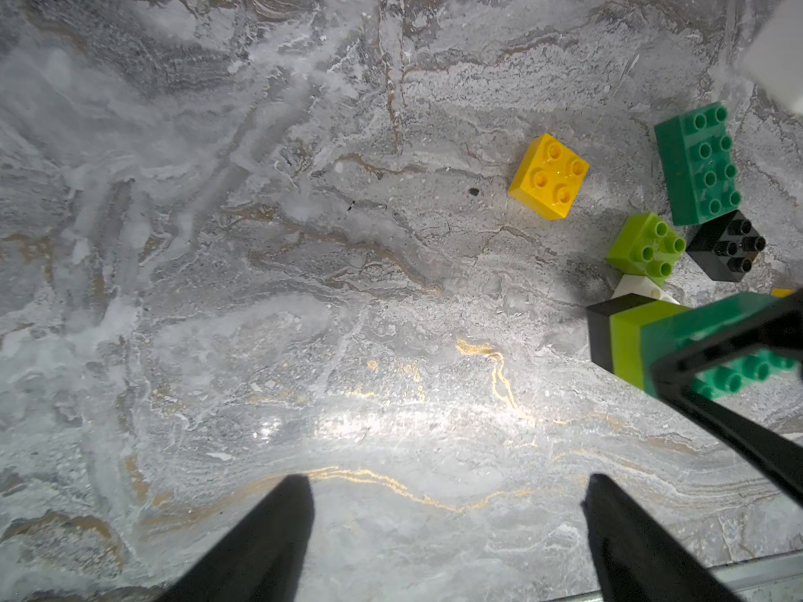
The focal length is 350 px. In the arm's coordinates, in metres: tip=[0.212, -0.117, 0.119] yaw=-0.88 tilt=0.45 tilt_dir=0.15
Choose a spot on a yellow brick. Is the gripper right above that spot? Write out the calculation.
Yellow brick: at (548, 179)
Spot straight below the gripper: (402, 377)
Error right in the image ≈ 0.077 m
Error up in the image ≈ 0.104 m
Image right, in the arm's axes = (cos(yaw), sin(yaw)) = (cos(-0.88), sin(-0.88)) = (0.637, -0.771)
Image up, in the arm's axes = (-sin(yaw), cos(yaw)) = (0.771, 0.637)
Move = error right × image right + error up × image up = 0.077 × (0.637, -0.771) + 0.104 × (0.771, 0.637) = (0.129, 0.007) m
Target = tip + move = (0.212, -0.117) + (0.129, 0.007) = (0.341, -0.110) m
Length of the move = √(0.129² + 0.007²) = 0.129 m
Lined up (within 0.02 m)? 0.129 ≥ 0.02, so no
